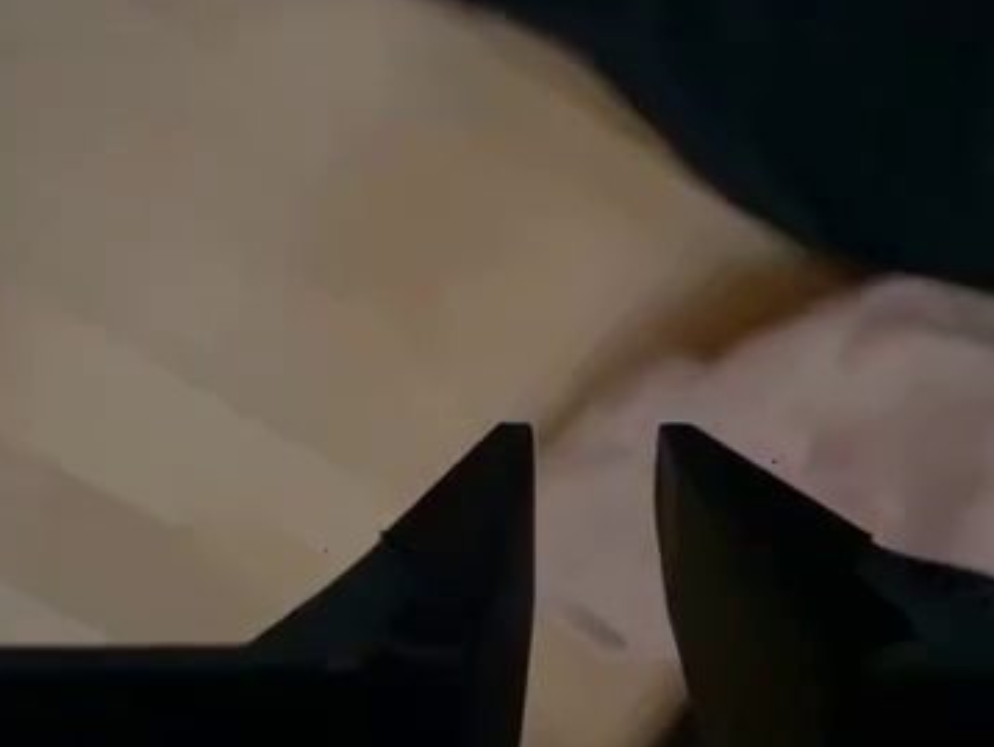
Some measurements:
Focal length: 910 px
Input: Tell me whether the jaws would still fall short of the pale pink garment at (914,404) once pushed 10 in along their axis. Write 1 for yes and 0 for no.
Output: 0
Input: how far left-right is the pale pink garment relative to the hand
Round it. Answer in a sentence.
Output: Seen from the wrist camera, the pale pink garment is offset from the fingertips by 4 in to the right.
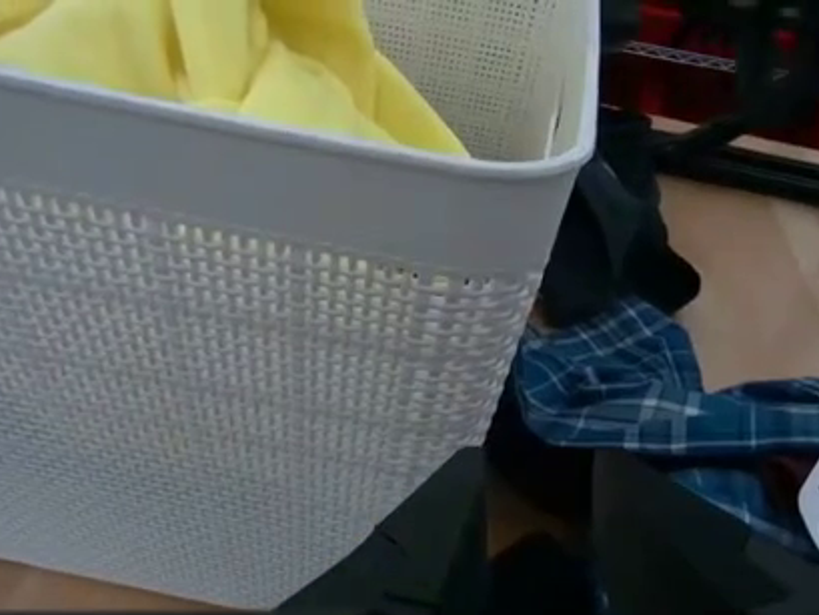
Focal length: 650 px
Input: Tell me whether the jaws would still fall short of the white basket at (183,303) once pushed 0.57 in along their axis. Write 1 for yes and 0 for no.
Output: 1
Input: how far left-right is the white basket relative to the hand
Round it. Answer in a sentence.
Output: Seen from the wrist camera, the white basket is offset from the fingertips by 3 in to the left.
